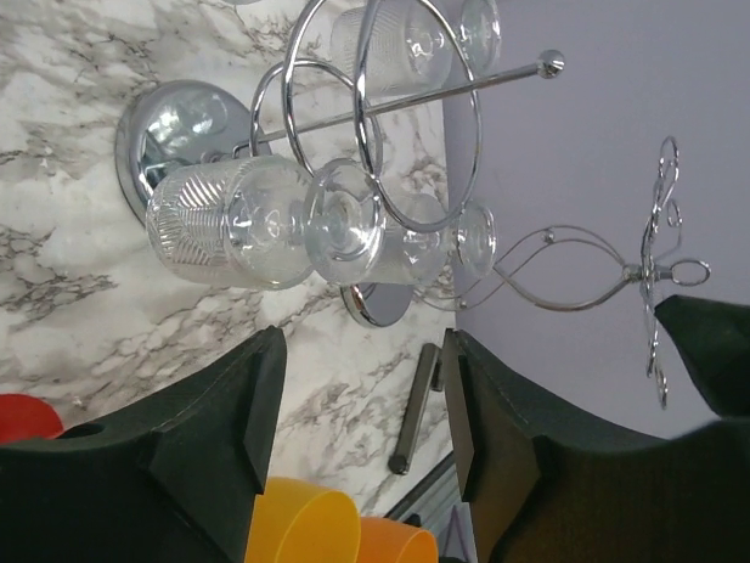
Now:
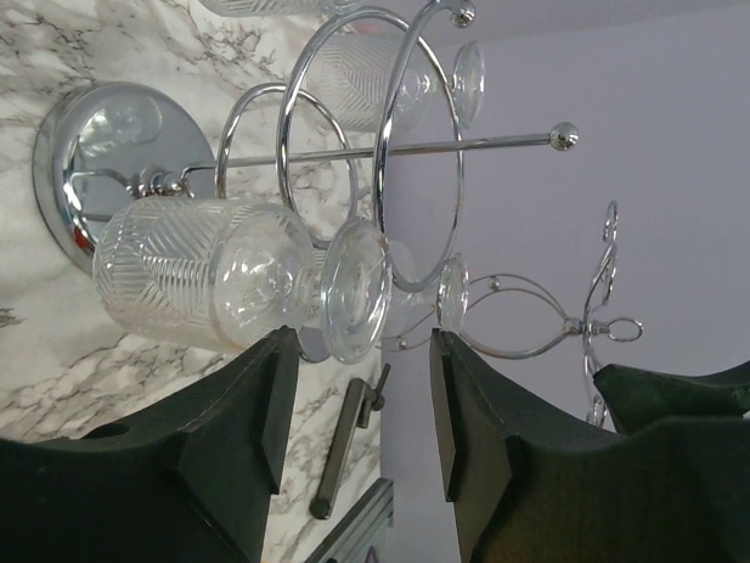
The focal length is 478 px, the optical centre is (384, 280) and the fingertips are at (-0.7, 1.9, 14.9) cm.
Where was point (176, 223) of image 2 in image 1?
[199, 180]
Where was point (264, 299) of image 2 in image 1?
[270, 238]
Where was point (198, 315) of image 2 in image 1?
[219, 254]
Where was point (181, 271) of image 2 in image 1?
[204, 219]
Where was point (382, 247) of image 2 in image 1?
[370, 184]
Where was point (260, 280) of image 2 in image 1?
[266, 221]
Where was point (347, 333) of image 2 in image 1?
[338, 260]
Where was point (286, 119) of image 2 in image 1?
[288, 85]
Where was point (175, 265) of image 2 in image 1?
[199, 214]
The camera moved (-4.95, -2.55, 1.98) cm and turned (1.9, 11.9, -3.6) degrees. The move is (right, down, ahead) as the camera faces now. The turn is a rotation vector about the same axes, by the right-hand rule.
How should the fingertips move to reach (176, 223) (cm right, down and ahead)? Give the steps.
Match in image 1: (199, 180)
Lens distortion: small
Corrected for the turn = (199, 180) rotated by (-1.9, -11.9, 3.6) degrees = (82, 171)
Parallax in x = 82 - 176 = -94 px
Pixels from centre = 82 - 384 = -302 px
Depth = (focal length * move right - pixels from centre * move ahead) / parallax = (478 * (-4.95) - (-302) * 1.98) / (-94) = (-2366.1 - (-597.96)) / (-94) = -1768.14 / (-94) = 18.8 cm
Right of the camera = (x - centre x) * depth / focal length = (176 - 384) * 18.8 / 478 = -8.2 cm
Down from the camera = (y - centre y) * depth / focal length = (223 - 280) * 18.8 / 478 = -2.2 cm
Offset = (right, down, depth) - fingertips = (-8.2, -2.2, 18.8) - (-0.7, 1.9, 14.9) = (-7.5, -4.1, 3.9) cm
If I closed now, would that point be between the fingertips? no
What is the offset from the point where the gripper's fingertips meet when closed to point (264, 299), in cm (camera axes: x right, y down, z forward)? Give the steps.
Match in image 1: (270, 238)
Lens distortion: small
Corrected for the turn = (270, 238) rotated by (-1.9, -11.9, 3.6) degrees = (161, 241)
Parallax in x = 161 - 264 = -103 px
Pixels from centre = 161 - 384 = -223 px
Depth = (focal length * move right - pixels from centre * move ahead) / parallax = (478 * (-4.95) - (-223) * 1.98) / (-103) = (-2366.1 - (-441.54)) / (-103) = -1924.56 / (-103) = 18.7 cm
Right of the camera = (x - centre x) * depth / focal length = (264 - 384) * 18.7 / 478 = -4.7 cm
Down from the camera = (y - centre y) * depth / focal length = (299 - 280) * 18.7 / 478 = 0.7 cm
Offset = (right, down, depth) - fingertips = (-4.7, 0.7, 18.7) - (-0.7, 1.9, 14.9) = (-4.0, -1.2, 3.8) cm
If I closed now, would that point be between the fingertips? no
